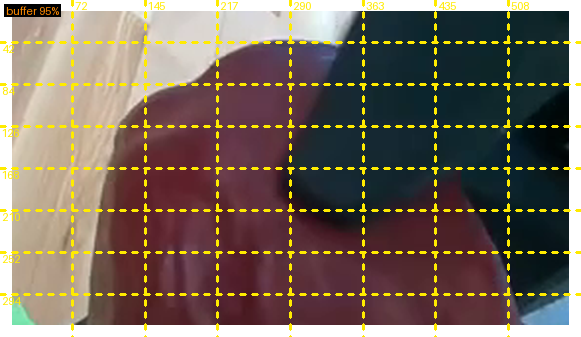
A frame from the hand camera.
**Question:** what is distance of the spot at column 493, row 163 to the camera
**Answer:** About 5.8 inches.

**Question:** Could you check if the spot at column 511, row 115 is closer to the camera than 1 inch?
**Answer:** No.

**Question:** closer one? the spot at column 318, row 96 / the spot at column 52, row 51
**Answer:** The spot at column 318, row 96.

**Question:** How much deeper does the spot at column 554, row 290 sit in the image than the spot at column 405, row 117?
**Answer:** About 2.3 inches.

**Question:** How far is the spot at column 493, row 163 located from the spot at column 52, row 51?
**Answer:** About 8.6 inches.

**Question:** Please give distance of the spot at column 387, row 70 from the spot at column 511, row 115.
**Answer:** About 0.6 inches.

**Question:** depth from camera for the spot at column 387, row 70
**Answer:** About 3.1 inches.

